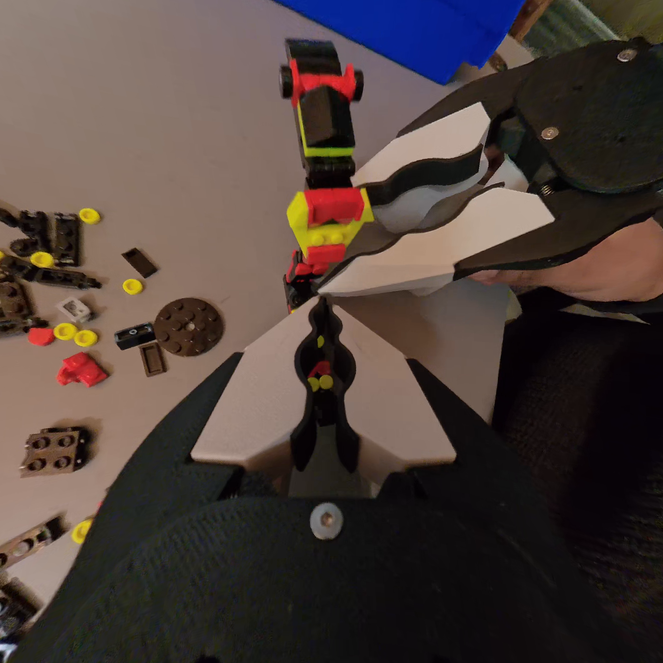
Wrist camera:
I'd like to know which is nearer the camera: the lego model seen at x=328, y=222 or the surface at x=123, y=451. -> The lego model seen at x=328, y=222
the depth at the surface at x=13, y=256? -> 13.0 centimeters
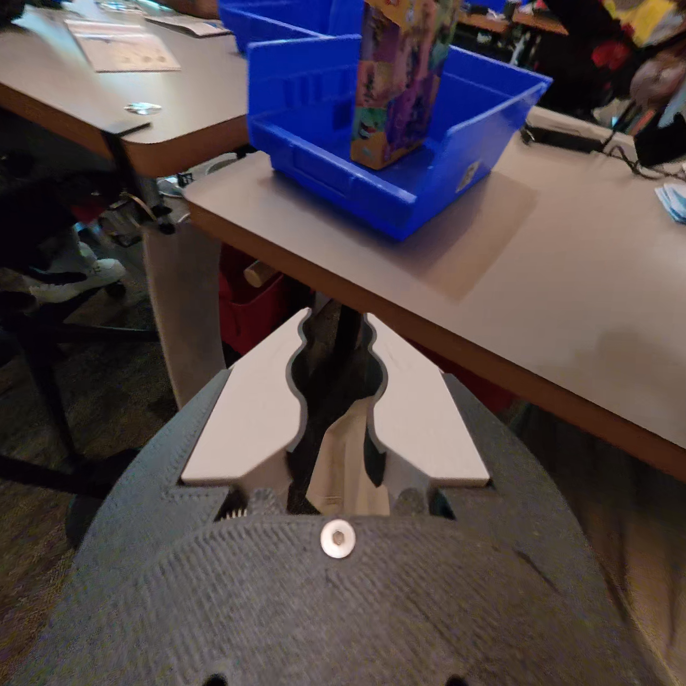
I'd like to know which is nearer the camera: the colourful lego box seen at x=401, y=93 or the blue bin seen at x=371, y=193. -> The blue bin
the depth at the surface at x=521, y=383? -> 23.2 centimeters
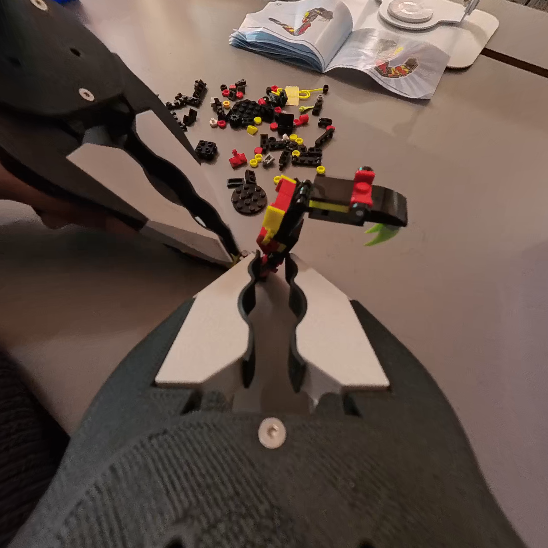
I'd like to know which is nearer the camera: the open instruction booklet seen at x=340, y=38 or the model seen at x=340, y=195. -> The model
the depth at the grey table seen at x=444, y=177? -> 22.5 centimeters
